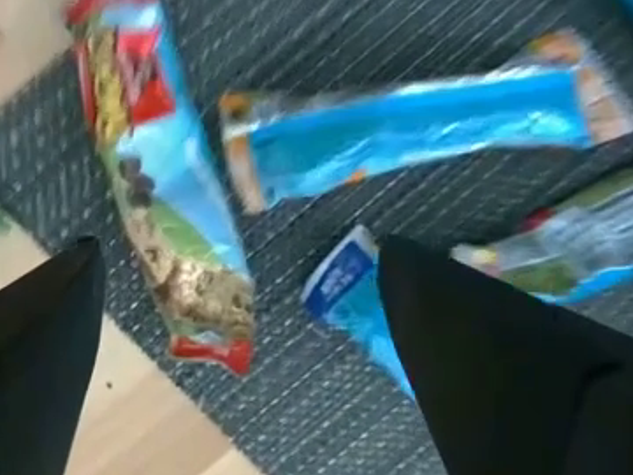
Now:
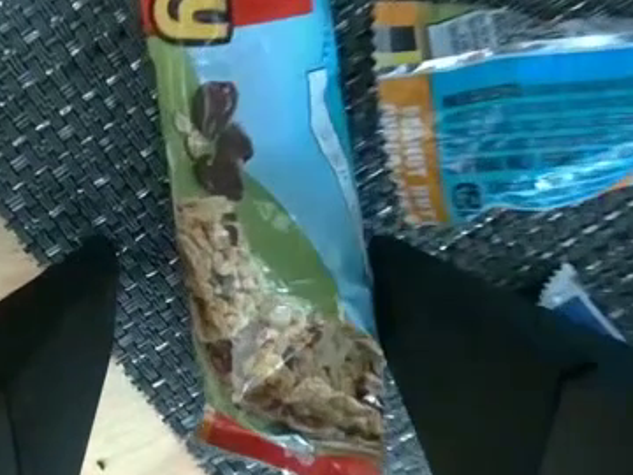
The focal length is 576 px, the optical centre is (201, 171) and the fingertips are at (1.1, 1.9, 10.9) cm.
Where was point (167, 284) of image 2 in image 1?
[131, 267]
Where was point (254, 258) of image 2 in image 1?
[165, 238]
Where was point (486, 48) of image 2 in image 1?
[272, 117]
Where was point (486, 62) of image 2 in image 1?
[273, 124]
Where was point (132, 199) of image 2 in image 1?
[105, 221]
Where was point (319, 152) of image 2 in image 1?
[194, 180]
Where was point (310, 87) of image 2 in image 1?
[185, 148]
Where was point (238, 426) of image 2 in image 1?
[190, 343]
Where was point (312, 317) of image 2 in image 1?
[205, 266]
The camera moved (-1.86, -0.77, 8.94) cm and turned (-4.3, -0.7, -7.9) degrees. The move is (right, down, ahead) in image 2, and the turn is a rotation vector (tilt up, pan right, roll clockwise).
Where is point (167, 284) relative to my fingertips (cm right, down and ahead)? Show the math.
Same point in image 1: (131, 267)
Lens distortion: small
Corrected for the turn = (131, 267) rotated by (4.3, 0.7, 7.9) degrees = (129, 213)
Disparity in y = 213 - 284 = -71 px
Pixels from centre = 213 - 171 = 42 px
Depth = (focal length · move down - pixels from centre · move ahead) / disparity = (576 · (-0.77) - 42 · 8.94) / (-71) = (-443.52 - 375.48) / (-71) = -819 / (-71) = 11.5 cm
Right of the camera = (x - centre x) · depth / focal length = (167 - 201) · 11.5 / 576 = -0.7 cm
Down from the camera = (y - centre y) · depth / focal length = (284 - 171) · 11.5 / 576 = 2.3 cm
Offset = (right, down, depth) - fingertips = (-0.7, 2.3, 11.5) - (1.1, 1.9, 10.9) = (-1.8, 0.4, 0.6) cm
Between the fingers? yes
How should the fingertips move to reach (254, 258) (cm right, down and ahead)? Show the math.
Same point in image 1: (165, 238)
Lens distortion: small
Corrected for the turn = (165, 238) rotated by (4.3, 0.7, 7.9) degrees = (166, 190)
Disparity in x = 166 - 254 = -88 px
Pixels from centre = 166 - 201 = -35 px
Depth = (focal length · move right - pixels from centre · move ahead) / disparity = (576 · (-1.86) - (-35) · 8.94) / (-88) = (-1071.36 - (-312.9)) / (-88) = -758.46 / (-88) = 8.6 cm
Right of the camera = (x - centre x) · depth / focal length = (254 - 201) · 8.6 / 576 = 0.8 cm
Down from the camera = (y - centre y) · depth / focal length = (258 - 171) · 8.6 / 576 = 1.3 cm
Offset = (right, down, depth) - fingertips = (0.8, 1.3, 8.6) - (1.1, 1.9, 10.9) = (-0.3, -0.6, -2.3) cm
Between the fingers? maybe
